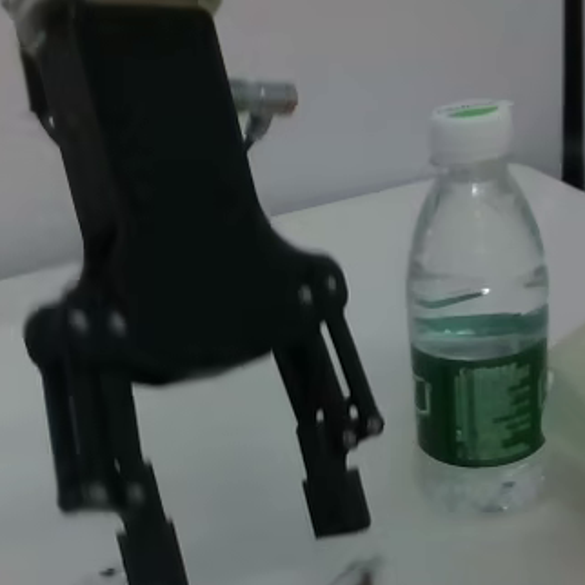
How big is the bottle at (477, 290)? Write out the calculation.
Actual span ≈ 17.5 cm
Opposite edges: (477, 102), (477, 509)
Span in the image = 509 - 102 = 407 px
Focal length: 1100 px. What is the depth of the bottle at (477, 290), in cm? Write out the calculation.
Depth = focal length × actual span / span in the image = 1100 × 17.5 / 407 = 47.3 cm
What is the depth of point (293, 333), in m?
0.315
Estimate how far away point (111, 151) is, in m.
0.290
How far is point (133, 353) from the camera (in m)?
0.292
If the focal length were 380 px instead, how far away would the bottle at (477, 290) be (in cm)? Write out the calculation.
Depth = focal length × actual span / span in the image = 380 × 17.5 / 407 = 16.3 cm
